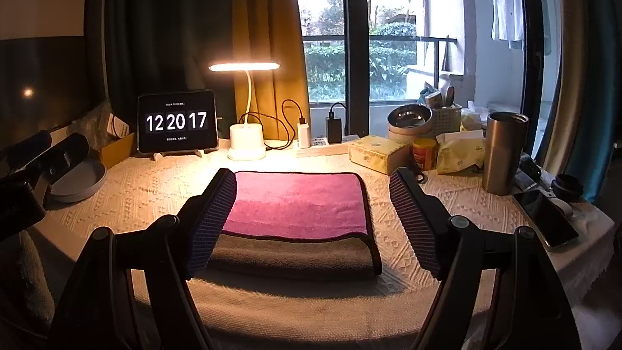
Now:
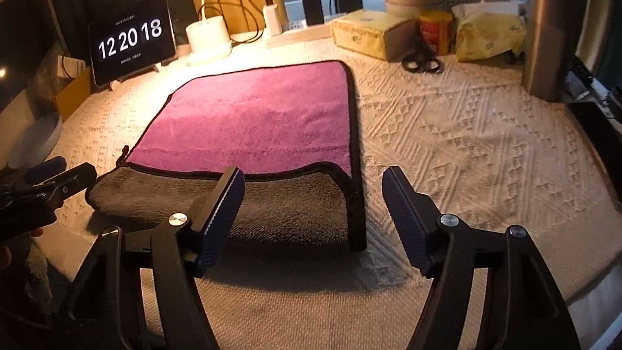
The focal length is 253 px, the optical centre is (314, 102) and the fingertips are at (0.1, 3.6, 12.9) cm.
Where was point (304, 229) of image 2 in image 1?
[348, 262]
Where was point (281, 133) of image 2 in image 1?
[321, 218]
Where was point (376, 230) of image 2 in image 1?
[385, 267]
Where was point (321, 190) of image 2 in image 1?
[354, 246]
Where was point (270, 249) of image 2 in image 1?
[324, 277]
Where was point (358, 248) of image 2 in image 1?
[377, 273]
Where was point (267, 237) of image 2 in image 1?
[327, 267]
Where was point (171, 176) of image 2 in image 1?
[243, 237]
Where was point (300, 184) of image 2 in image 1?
[340, 244]
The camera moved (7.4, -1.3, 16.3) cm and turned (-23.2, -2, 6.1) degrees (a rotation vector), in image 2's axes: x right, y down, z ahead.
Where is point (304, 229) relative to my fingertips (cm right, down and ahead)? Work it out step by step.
In image 1: (348, 262)
Lens distortion: too large to triangulate
Estimated depth ~ 15.5 cm
Right of the camera ~ -0.7 cm
Down from the camera ~ 8.6 cm
From the fingertips = (right, down, depth) - fingertips = (-0.7, 8.6, 15.5) - (0.1, 3.6, 12.9) = (-0.8, 5.0, 2.6) cm
Between the fingers? no
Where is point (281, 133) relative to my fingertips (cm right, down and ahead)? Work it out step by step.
In image 1: (321, 218)
Lens distortion: small
Corrected for the turn = (321, 218) rotated by (23.2, 2, -6.1) degrees = (335, 107)
Parallax in x = 335 - 281 = 54 px
Pixels from centre = 335 - 314 = 21 px
Depth = (focal length * move right - pixels from centre * move ahead) / parallax = (253 * 7.4 - 21 * 16.3) / 54 = (1872.2 - 342.3) / 54 = 1529.9 / 54 = 28.3 cm
Right of the camera = (x - centre x) * depth / focal length = (281 - 314) * 28.3 / 253 = -3.7 cm
Down from the camera = (y - centre y) * depth / focal length = (133 - 102) * 28.3 / 253 = 3.5 cm
From the fingertips = (right, down, depth) - fingertips = (-3.7, 3.5, 28.3) - (0.1, 3.6, 12.9) = (-3.8, -0.1, 15.4) cm
Between the fingers? no
